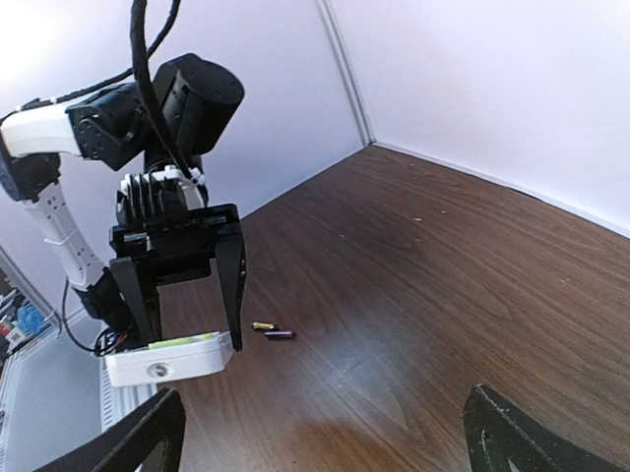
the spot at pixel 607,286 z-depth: 32.6 cm
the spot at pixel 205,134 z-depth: 23.6 cm
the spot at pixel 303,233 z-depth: 66.0 cm
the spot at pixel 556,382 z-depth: 27.4 cm
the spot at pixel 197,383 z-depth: 43.7 cm
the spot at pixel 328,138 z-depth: 90.6 cm
